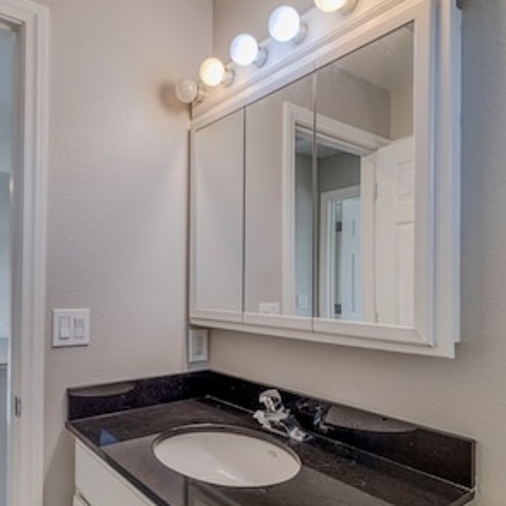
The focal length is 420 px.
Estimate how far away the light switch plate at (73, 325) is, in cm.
126.8
